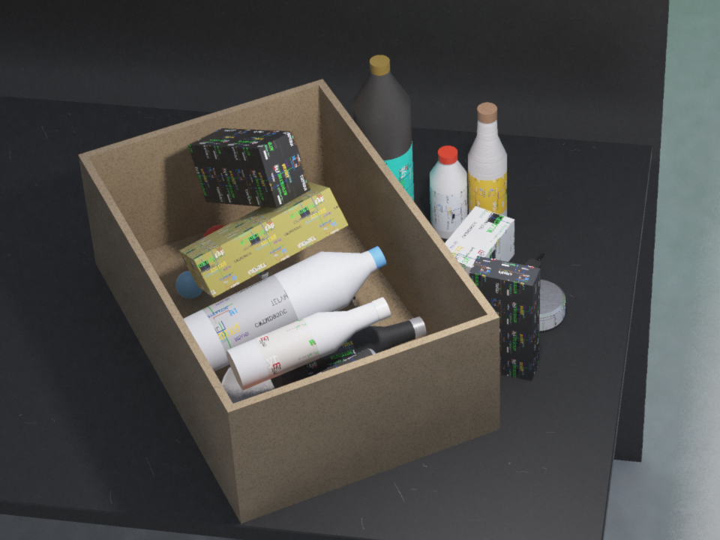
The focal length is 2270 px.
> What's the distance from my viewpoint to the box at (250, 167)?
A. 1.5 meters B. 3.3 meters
B. 3.3 meters
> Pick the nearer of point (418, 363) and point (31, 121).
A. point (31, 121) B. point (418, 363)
B. point (418, 363)
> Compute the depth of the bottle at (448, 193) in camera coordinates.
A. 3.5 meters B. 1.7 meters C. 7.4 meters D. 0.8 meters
A. 3.5 meters
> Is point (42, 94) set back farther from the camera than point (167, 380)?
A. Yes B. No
A. Yes
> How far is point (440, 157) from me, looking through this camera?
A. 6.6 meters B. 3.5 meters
B. 3.5 meters
